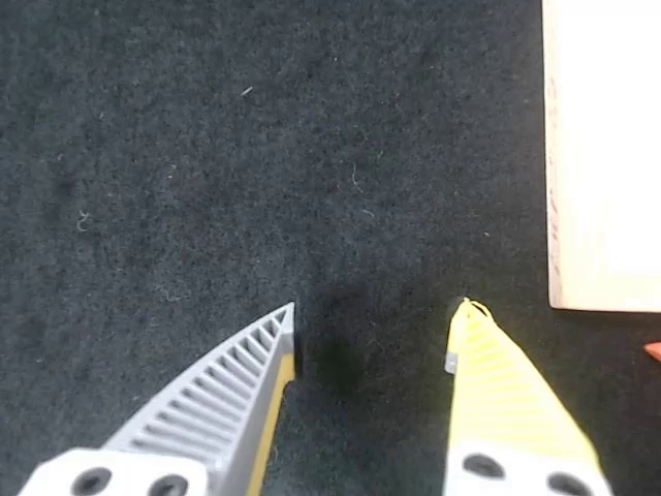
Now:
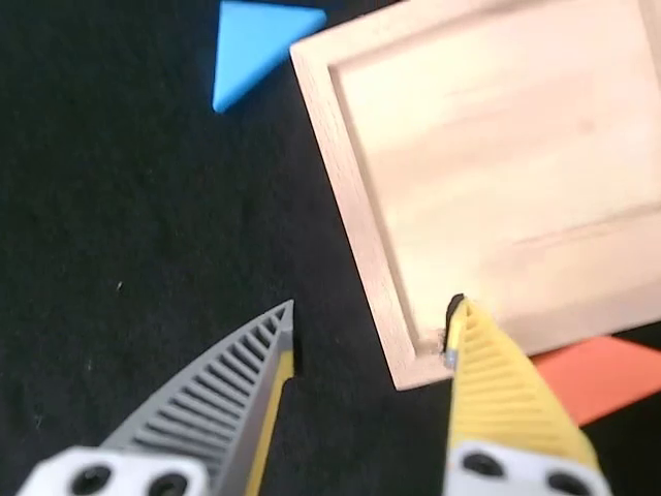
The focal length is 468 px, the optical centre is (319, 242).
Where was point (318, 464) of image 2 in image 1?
[403, 408]
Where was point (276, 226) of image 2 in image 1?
[452, 85]
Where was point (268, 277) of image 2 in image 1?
[419, 143]
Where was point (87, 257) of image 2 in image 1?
[210, 54]
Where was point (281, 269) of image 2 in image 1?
[440, 138]
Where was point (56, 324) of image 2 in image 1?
[137, 123]
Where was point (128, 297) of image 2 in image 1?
[240, 115]
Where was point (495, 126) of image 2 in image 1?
out of view
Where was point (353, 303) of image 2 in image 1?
[518, 207]
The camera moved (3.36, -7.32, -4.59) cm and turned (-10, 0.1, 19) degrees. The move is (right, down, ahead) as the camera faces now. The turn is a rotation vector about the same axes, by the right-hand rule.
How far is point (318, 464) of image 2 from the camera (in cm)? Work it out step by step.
Same point in image 1: (403, 408)
Lens distortion: small
Corrected for the turn = (403, 408) rotated by (10, -0.1, -19) degrees = (433, 288)
Parallax in y = 288 − 464 = -176 px
Pixels from centre = 288 − 242 = 46 px
Depth = (focal length × move down − pixels from centre × move ahead) ÷ parallax = (468 × (-7.32) − 46 × (-4.59)) ÷ (-176) = (-3425.76 − (-211.14)) ÷ (-176) = -3214.62 ÷ (-176) = 18.3 cm
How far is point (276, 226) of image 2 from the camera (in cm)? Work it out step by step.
Same point in image 1: (452, 85)
Lens distortion: small
Corrected for the turn = (452, 85) rotated by (10, -0.1, -19) degrees = (385, -50)
Parallax in y = -50 − 226 = -276 px
Pixels from centre = -50 − 242 = -292 px
Depth = (focal length × move down − pixels from centre × move ahead) ÷ parallax = (468 × (-7.32) − (-292) × (-4.59)) ÷ (-276) = (-3425.76 − 1340.28) ÷ (-276) = -4766.04 ÷ (-276) = 17.3 cm
